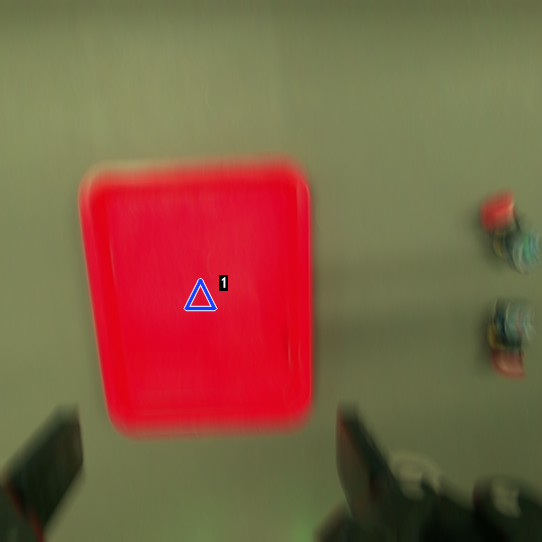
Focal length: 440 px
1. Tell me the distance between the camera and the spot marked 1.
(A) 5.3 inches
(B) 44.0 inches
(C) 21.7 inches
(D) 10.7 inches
C
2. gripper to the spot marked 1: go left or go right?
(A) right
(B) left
B
